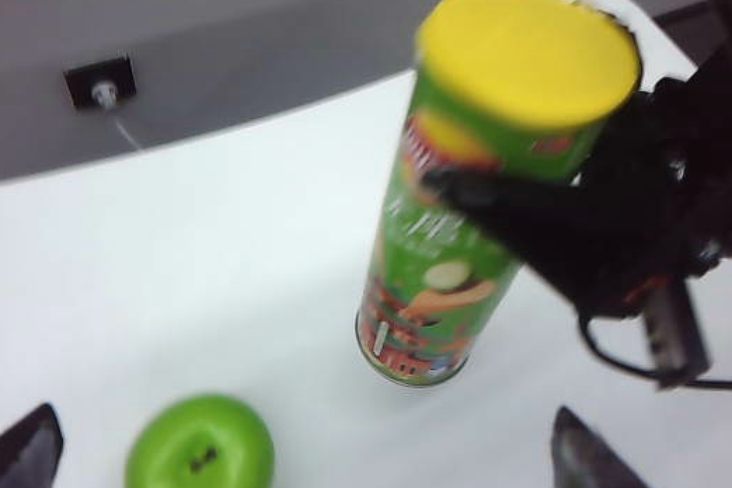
Input: The apple seen at column 201, row 471 within 0.2m of the fingers' ends?
Output: no
Input: Does aligning the hand with the bucket seen at column 457, row 258 involve moving right?
Output: yes
Input: The bucket seen at column 457, row 258: still ahead of the fingertips after they advance 0.29m in the direction they face?
Output: no
